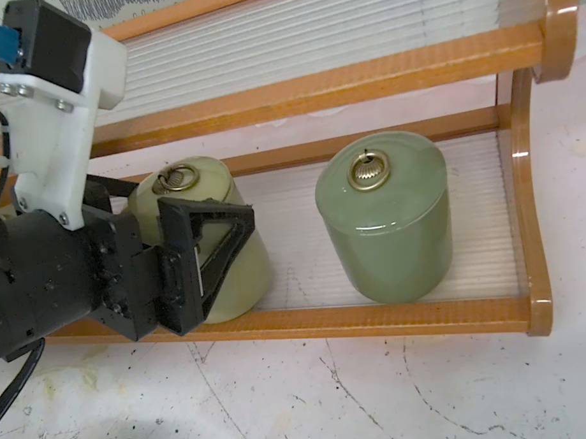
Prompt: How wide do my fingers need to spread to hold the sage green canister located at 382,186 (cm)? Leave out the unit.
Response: 6.8

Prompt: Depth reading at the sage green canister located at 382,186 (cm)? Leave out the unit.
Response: 22.7

